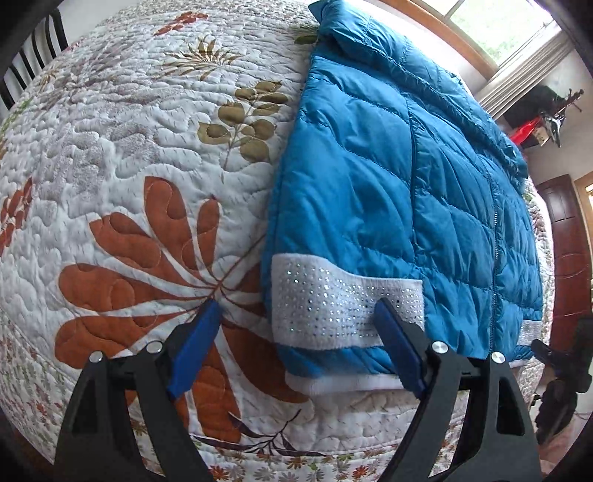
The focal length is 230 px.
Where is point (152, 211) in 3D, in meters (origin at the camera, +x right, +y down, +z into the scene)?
(-0.084, -0.018, 0.111)

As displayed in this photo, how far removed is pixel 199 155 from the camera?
0.129 meters

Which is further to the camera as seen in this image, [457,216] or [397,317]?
[457,216]

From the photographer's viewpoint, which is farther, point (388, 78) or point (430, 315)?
point (388, 78)

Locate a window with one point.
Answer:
(493, 33)

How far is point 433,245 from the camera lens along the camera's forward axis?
139 mm

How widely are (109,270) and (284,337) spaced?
104 millimetres

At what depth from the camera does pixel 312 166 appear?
0.113 m

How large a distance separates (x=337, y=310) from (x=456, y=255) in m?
0.115

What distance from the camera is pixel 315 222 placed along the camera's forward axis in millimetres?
103

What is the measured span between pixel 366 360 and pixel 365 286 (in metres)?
0.038

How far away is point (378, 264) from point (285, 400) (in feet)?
0.299

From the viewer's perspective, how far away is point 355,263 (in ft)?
0.376

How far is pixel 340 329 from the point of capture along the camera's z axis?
9.5cm

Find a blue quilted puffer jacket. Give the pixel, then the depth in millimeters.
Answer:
(400, 178), 145 millimeters

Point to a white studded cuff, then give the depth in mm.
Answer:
(341, 307), 97 mm

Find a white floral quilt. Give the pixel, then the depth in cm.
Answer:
(129, 185), 11.1 cm

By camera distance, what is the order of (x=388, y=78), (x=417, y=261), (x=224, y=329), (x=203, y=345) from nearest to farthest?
(x=203, y=345) → (x=224, y=329) → (x=417, y=261) → (x=388, y=78)

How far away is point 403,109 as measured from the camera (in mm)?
166

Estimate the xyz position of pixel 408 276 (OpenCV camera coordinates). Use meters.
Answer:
(0.066, 0.020, 0.125)

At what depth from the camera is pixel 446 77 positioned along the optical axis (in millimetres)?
226
